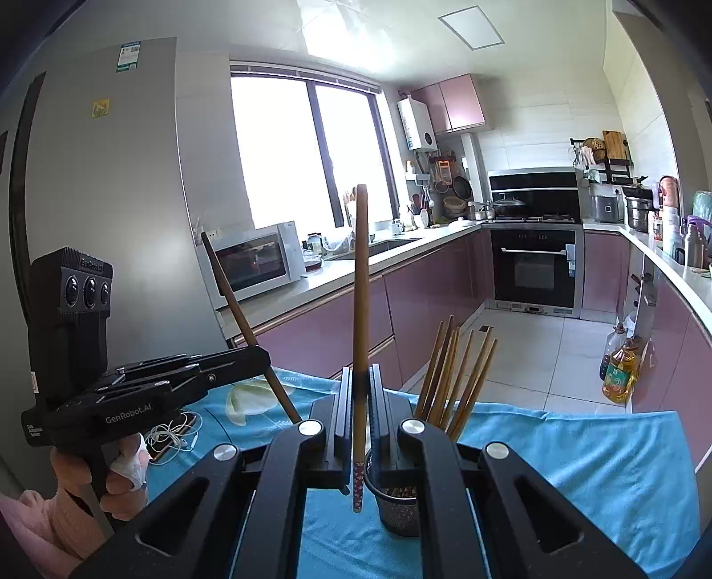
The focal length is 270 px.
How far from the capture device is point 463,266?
1877 mm

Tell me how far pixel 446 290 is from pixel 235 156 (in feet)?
4.88

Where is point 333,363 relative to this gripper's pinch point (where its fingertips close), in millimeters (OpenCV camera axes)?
(-93, 179, 920)

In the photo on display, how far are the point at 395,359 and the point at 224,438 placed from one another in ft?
3.38

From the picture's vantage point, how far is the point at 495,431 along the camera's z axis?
12.40 inches

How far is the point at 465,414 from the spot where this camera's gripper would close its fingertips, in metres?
0.14

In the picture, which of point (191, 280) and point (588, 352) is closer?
point (191, 280)

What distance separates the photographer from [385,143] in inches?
83.62

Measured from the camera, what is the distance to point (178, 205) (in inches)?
20.41

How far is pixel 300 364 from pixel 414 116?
7.576 feet

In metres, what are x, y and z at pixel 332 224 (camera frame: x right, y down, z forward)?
(-0.171, -0.588, 1.851)

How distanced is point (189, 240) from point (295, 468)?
65.9cm

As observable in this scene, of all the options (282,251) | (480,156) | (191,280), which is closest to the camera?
(191,280)

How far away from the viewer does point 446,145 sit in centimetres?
236.8

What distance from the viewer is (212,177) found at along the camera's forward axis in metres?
1.10

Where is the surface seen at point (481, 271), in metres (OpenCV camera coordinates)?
(1.073, -0.312, 2.169)

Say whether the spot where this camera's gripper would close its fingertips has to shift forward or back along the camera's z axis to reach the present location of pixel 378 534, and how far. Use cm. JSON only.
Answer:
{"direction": "forward", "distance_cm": 9.3}

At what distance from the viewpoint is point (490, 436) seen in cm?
31.2

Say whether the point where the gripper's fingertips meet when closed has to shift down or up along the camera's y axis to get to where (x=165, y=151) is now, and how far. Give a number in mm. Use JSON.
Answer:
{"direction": "up", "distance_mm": 418}

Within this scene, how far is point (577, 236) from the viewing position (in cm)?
148.8

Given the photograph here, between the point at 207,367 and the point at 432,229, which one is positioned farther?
the point at 432,229

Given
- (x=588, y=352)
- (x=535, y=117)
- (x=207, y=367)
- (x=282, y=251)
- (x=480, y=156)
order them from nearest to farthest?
(x=207, y=367)
(x=282, y=251)
(x=588, y=352)
(x=535, y=117)
(x=480, y=156)

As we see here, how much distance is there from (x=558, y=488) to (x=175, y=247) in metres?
0.81

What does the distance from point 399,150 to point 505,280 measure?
4.772 ft

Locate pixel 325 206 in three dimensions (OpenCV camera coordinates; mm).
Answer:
(-221, -699, 1792)

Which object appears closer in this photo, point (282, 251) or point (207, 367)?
point (207, 367)

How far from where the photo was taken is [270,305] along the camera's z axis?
2.786 feet
